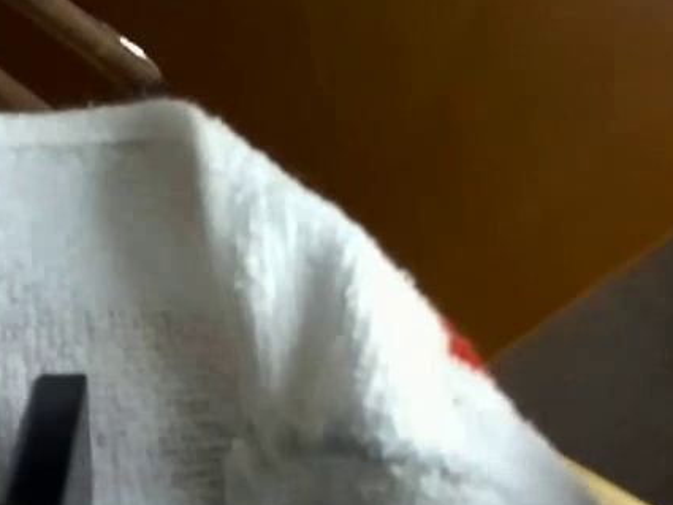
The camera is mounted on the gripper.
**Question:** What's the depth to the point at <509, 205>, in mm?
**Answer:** 223mm

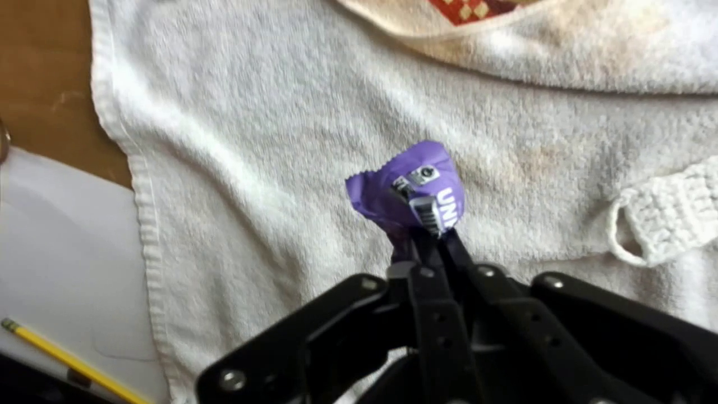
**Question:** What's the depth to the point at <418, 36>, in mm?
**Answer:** 252mm

